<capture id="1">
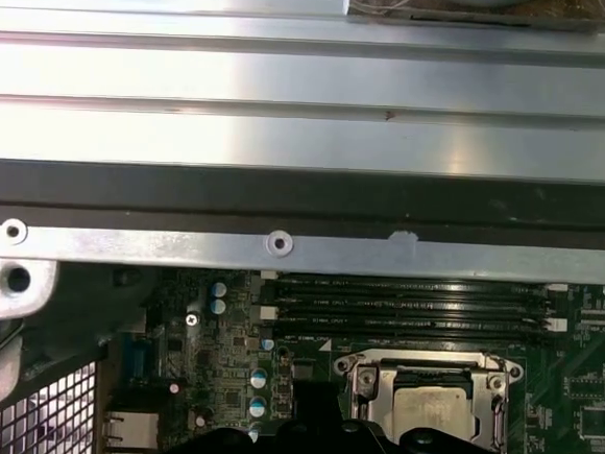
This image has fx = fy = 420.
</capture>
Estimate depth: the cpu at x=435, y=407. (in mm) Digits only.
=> 214
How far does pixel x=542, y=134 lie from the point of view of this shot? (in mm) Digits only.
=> 260
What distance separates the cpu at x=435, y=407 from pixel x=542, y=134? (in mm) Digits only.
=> 176
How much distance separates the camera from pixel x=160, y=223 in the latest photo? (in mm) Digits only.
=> 76
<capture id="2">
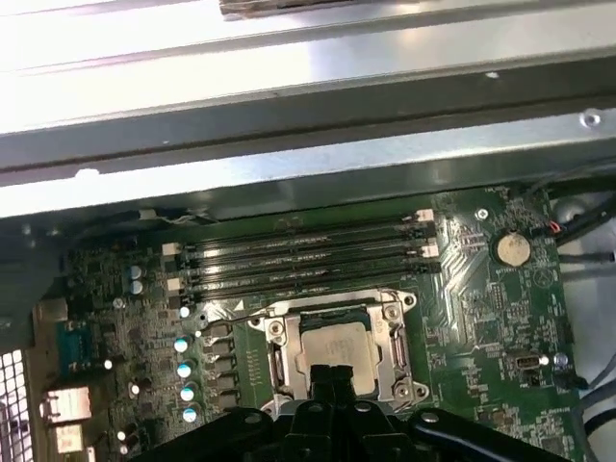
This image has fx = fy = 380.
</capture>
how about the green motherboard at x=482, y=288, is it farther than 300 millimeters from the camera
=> No
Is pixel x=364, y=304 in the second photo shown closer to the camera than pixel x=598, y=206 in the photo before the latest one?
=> No
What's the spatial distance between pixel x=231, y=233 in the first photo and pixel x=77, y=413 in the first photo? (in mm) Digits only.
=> 143
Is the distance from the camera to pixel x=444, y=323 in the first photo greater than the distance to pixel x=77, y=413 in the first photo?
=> Yes
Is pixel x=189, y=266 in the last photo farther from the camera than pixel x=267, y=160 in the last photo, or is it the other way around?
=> pixel x=189, y=266 in the last photo
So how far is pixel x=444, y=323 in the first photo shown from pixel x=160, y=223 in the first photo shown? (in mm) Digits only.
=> 188
